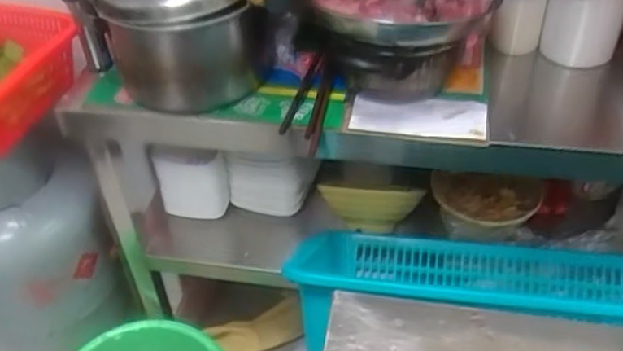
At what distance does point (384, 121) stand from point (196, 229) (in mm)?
510

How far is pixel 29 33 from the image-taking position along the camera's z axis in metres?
1.030

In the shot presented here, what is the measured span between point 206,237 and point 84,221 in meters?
0.229

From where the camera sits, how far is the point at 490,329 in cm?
58.7

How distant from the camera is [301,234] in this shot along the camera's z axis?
3.739 feet

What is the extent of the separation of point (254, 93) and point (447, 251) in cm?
39.1

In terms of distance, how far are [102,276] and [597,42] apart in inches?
36.09

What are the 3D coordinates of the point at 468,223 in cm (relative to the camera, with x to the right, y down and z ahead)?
(24.6, 7.5, 102.9)

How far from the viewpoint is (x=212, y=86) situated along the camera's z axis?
2.880ft

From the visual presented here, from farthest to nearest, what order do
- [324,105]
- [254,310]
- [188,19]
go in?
[254,310] > [324,105] > [188,19]

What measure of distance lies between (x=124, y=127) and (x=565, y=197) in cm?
71.8

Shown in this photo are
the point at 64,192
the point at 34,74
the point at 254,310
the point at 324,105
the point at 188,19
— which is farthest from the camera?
the point at 254,310

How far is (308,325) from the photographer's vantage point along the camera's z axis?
744 millimetres

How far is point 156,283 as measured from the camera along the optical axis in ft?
4.143

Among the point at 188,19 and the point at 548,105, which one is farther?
the point at 548,105

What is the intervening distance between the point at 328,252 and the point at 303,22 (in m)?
0.397

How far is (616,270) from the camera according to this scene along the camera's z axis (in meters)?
0.957

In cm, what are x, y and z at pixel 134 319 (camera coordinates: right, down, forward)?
(-34.2, 27.7, 123.0)

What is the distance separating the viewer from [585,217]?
1.107 metres

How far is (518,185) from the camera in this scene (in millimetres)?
1082

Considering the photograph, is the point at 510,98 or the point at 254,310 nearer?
the point at 510,98

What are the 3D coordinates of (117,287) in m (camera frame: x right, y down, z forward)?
(-0.386, 0.221, 1.263)

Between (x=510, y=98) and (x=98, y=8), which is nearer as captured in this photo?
(x=98, y=8)
